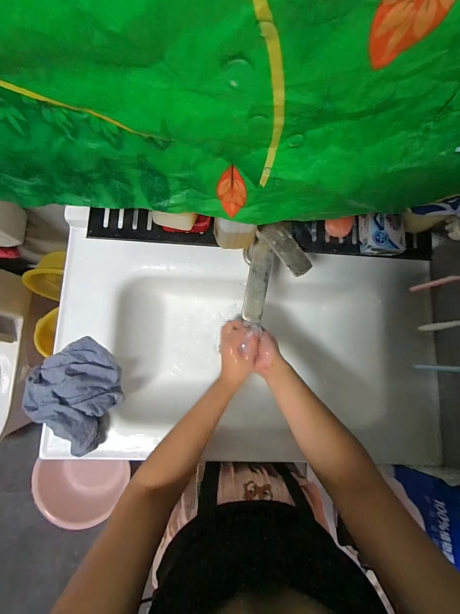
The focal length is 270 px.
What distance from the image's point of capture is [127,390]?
61.3 centimetres

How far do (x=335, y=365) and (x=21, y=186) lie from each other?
68.7 cm

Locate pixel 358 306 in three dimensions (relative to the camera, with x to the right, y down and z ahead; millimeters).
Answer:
(318, -2, 674)

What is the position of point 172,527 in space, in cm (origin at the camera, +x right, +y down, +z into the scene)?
(-9.8, 37.1, 46.0)

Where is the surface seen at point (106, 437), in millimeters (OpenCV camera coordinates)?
(-244, 258, 539)

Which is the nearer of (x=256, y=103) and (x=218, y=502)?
(x=256, y=103)

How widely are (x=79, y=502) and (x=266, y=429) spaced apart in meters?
0.983

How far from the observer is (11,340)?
880 mm

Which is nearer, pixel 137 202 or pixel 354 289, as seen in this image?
pixel 137 202

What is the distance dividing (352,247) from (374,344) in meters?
0.295

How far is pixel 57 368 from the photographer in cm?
52.6

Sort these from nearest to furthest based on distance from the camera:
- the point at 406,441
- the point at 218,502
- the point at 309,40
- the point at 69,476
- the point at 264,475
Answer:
the point at 309,40
the point at 218,502
the point at 264,475
the point at 406,441
the point at 69,476

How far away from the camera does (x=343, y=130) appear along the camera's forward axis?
6.52 inches

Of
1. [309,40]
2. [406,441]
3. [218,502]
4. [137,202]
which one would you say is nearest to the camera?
[309,40]

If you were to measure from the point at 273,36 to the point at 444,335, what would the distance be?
0.648 meters

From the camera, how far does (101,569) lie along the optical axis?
29.6cm

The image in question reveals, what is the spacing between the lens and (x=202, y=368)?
710 mm

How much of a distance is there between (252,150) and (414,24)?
10.0 centimetres

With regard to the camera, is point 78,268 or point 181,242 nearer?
point 181,242

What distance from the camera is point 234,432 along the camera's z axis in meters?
0.602

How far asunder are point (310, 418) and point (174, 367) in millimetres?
371

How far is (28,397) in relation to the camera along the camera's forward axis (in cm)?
49.8

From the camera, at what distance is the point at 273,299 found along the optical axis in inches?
29.22
